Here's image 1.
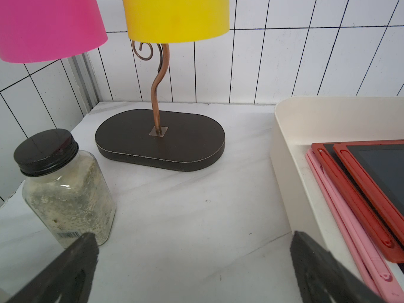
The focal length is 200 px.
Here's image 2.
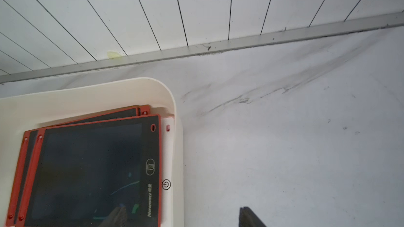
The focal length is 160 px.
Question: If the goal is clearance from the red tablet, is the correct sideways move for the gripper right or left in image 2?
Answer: right

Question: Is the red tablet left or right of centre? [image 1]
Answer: right

